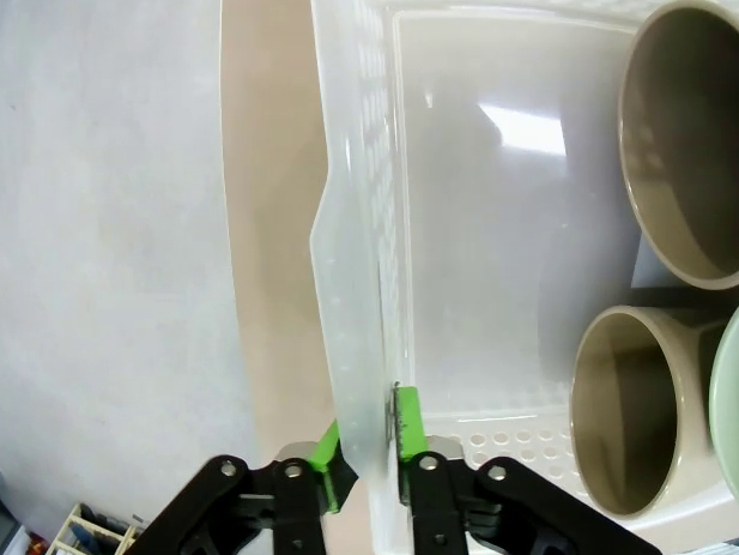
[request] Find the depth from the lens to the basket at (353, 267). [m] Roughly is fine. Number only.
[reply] 0.10
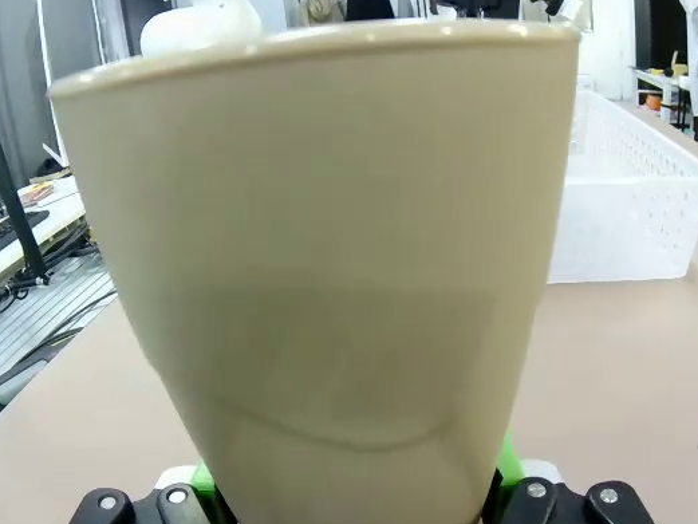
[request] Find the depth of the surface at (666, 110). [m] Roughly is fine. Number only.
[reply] 2.21
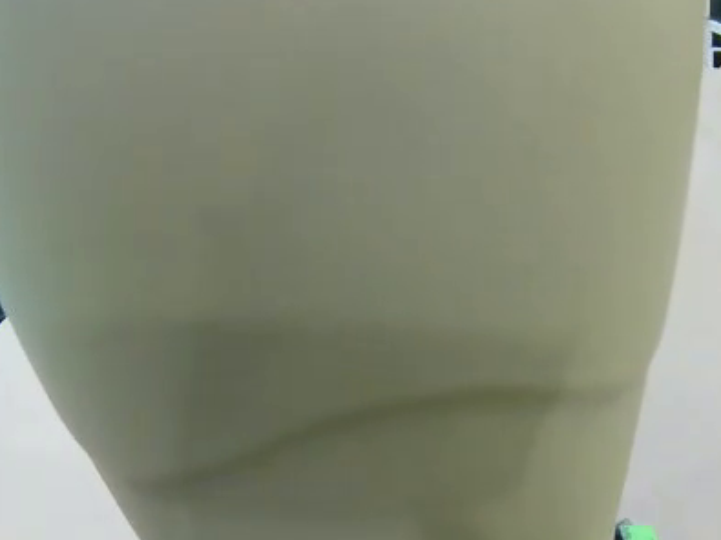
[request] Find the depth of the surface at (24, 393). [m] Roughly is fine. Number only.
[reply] 0.28
